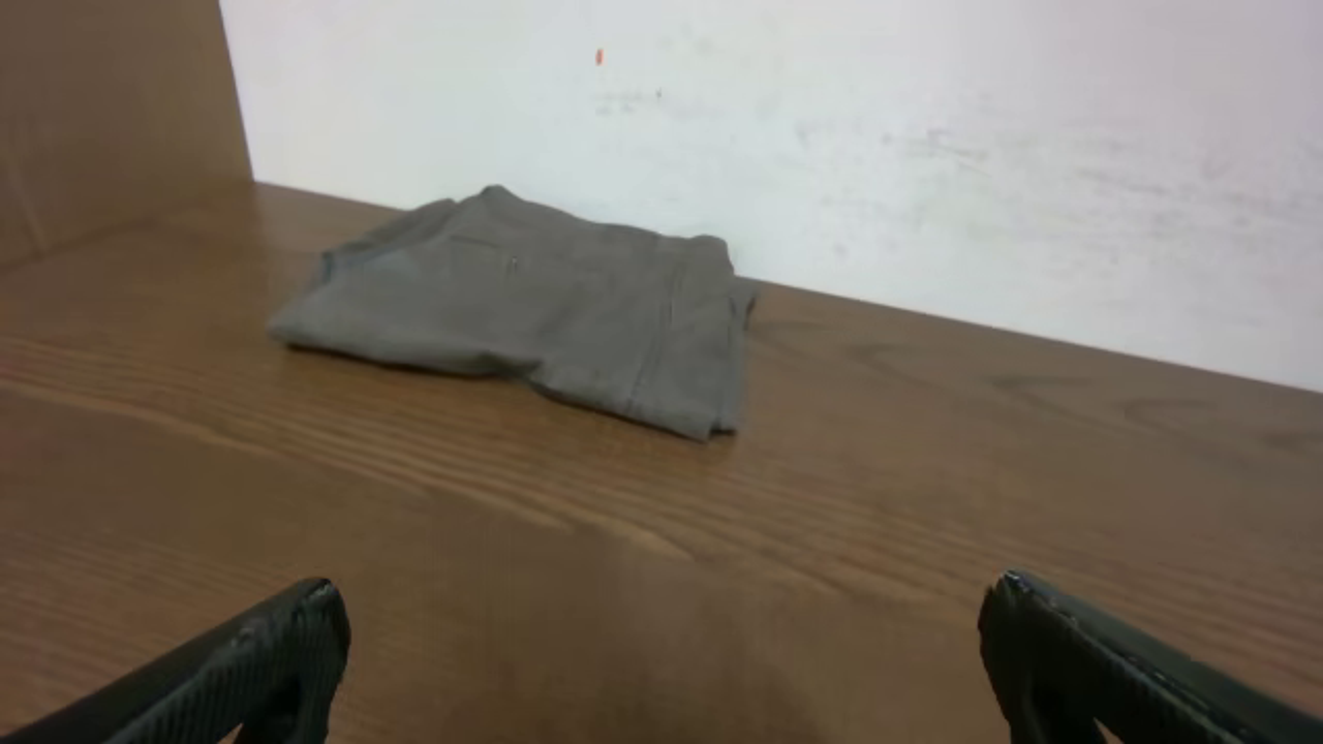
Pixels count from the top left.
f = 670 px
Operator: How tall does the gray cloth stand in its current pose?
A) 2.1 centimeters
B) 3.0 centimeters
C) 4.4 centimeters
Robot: C
